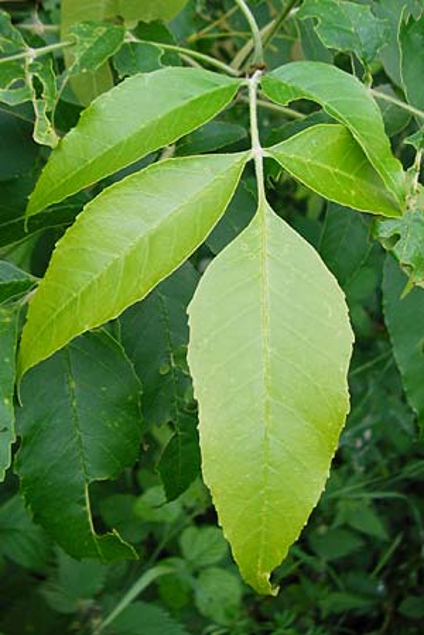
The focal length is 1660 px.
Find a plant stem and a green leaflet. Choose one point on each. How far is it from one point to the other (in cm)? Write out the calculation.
Plant stem: pixel (256, 136), depth ≈ 47.9 cm
Green leaflet: pixel (267, 387), depth ≈ 42.3 cm
Difference in the image plane ≈ 7.0 cm
Depth difference = 47.9 − 42.3 = 5.6 cm
Total distance = √(difference in the image plane² + depth difference²) = √(7.0² + 5.6²) = 9.0 cm
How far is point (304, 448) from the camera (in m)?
0.427
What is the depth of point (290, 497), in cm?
42.3
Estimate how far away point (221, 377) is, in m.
0.425
